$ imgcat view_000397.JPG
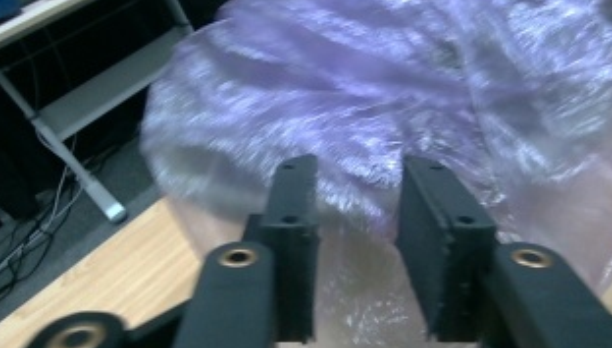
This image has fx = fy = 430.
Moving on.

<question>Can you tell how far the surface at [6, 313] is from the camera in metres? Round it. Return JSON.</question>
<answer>{"answer_m": 1.4}</answer>
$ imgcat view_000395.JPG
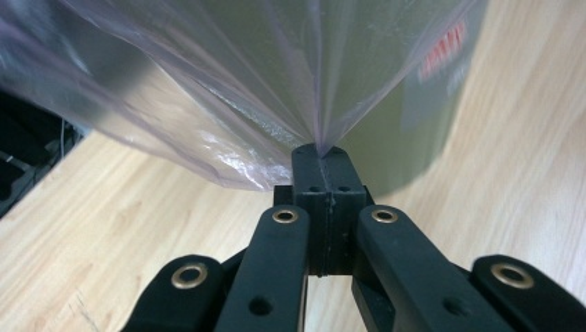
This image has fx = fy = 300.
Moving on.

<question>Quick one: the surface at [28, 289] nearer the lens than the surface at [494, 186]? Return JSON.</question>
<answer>{"answer": false}</answer>
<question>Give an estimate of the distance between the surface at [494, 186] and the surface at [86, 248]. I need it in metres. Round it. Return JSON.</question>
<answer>{"answer_m": 0.3}</answer>
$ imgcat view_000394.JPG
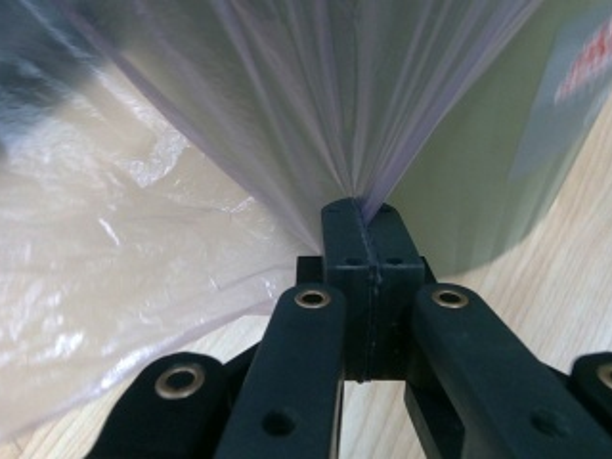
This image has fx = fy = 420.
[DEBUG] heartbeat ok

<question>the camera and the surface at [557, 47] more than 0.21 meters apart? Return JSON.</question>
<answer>{"answer": false}</answer>
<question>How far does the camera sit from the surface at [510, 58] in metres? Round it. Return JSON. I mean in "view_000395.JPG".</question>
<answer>{"answer_m": 0.2}</answer>
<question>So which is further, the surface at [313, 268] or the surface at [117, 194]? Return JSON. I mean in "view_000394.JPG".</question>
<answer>{"answer": "surface at [117, 194]"}</answer>
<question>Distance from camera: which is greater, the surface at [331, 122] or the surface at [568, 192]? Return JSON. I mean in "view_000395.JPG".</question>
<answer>{"answer": "surface at [568, 192]"}</answer>
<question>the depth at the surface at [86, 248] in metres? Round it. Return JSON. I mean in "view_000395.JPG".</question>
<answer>{"answer_m": 0.3}</answer>
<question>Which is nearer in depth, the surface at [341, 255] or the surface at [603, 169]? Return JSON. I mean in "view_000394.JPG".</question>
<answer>{"answer": "surface at [341, 255]"}</answer>
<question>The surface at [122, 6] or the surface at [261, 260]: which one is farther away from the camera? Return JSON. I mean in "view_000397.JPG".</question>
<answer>{"answer": "surface at [122, 6]"}</answer>
